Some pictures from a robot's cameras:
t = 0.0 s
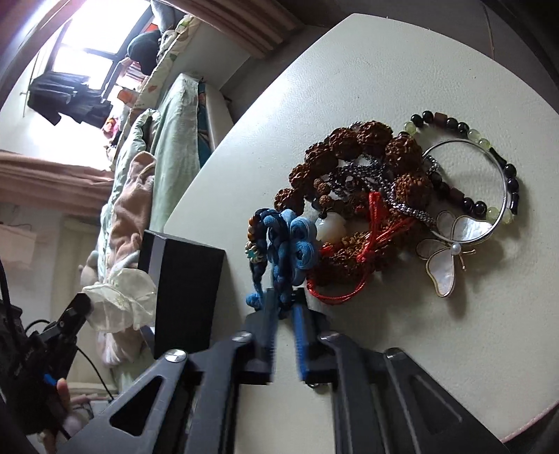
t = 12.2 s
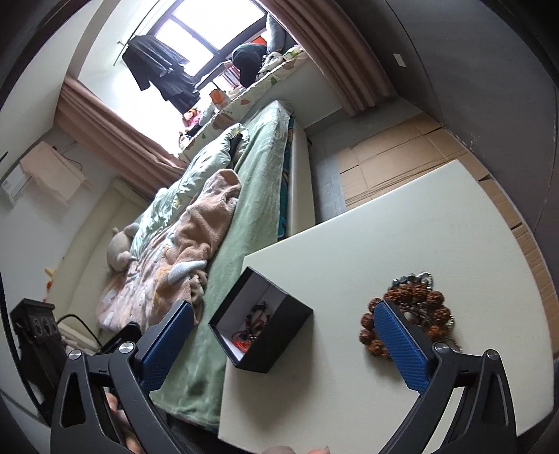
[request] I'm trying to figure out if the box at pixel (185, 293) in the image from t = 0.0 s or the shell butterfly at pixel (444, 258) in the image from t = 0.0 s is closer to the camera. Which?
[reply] the shell butterfly
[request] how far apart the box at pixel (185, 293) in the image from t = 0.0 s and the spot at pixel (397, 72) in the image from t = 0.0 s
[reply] 0.243 m
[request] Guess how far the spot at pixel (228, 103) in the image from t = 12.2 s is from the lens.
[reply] 1.534 m
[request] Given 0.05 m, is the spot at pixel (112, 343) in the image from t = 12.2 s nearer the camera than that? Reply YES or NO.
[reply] NO
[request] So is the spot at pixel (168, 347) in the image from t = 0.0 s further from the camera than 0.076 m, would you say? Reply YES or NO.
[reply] YES
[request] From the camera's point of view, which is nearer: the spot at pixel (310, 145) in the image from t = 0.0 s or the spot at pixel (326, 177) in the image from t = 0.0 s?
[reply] the spot at pixel (326, 177) in the image from t = 0.0 s
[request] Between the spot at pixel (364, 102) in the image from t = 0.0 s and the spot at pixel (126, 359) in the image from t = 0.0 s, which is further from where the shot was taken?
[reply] the spot at pixel (126, 359) in the image from t = 0.0 s
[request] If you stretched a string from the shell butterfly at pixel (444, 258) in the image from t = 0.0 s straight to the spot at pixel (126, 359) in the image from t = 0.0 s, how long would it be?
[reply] 0.708 m
